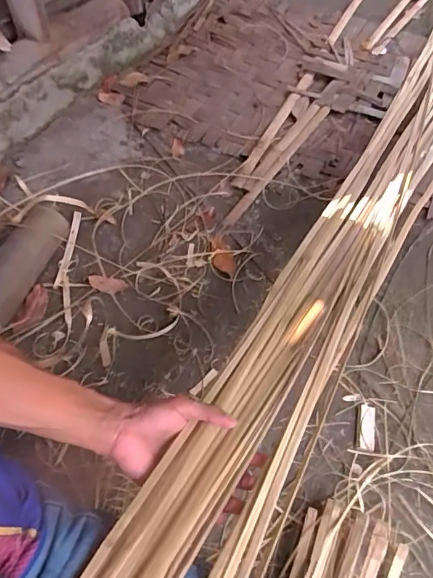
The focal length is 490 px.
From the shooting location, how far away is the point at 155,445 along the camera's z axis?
0.514 meters

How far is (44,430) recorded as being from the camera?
1.482ft

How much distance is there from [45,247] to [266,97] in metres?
0.698

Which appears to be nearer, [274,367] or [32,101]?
[274,367]

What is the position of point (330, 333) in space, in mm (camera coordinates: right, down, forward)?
(155, 60, 658)

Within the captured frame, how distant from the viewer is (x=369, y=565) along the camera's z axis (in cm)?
60.0

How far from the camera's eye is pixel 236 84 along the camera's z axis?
4.211 feet

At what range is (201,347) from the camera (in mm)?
854

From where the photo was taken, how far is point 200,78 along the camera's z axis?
4.276ft

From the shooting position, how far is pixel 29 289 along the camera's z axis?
892mm

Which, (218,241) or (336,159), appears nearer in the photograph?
(218,241)

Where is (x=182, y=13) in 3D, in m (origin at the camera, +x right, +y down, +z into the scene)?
(-0.092, -0.755, 1.379)

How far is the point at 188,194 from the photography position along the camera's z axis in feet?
3.515

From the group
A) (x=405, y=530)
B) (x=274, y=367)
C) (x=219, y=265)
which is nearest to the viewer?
(x=274, y=367)

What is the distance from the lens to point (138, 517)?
1.469 ft

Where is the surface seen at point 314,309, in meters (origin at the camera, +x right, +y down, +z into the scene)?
(0.139, 0.030, 0.691)

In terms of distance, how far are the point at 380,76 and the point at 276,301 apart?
2.911ft

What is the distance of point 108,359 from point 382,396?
46.6 centimetres

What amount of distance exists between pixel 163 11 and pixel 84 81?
33.5 centimetres

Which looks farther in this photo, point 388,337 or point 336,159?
point 336,159

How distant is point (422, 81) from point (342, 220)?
2.151ft

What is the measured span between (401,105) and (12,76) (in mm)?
895

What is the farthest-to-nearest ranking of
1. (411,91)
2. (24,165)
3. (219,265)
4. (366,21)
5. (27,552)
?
(366,21) > (411,91) > (24,165) > (219,265) > (27,552)
